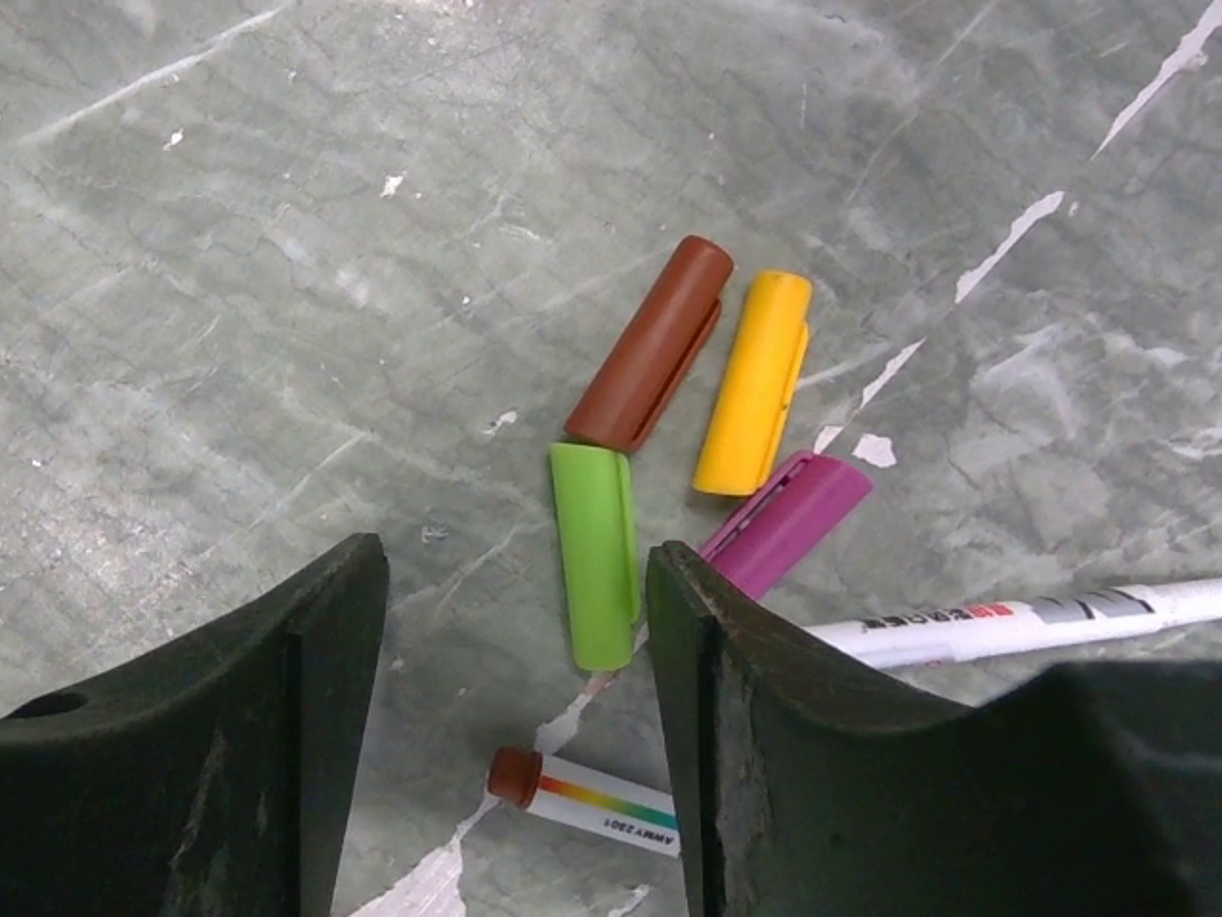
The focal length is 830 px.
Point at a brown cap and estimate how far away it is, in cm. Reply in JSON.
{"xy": [625, 400], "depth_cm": 14.8}
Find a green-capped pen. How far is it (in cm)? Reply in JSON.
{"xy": [585, 469], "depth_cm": 14.9}
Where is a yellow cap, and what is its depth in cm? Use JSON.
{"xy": [772, 339], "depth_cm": 15.0}
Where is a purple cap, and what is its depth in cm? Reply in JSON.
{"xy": [816, 488], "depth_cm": 15.3}
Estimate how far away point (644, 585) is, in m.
0.16
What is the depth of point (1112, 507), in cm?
17.1
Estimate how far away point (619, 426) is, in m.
0.15
